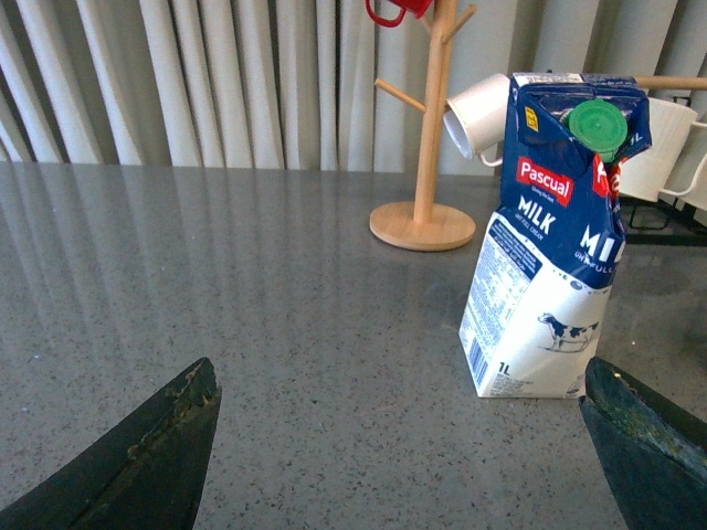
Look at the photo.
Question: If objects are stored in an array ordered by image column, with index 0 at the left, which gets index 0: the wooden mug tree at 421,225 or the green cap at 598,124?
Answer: the wooden mug tree

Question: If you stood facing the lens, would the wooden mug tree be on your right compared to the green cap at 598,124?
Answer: yes

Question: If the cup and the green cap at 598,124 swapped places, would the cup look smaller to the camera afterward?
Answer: no

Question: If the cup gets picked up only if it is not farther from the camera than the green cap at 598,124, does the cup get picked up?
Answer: no

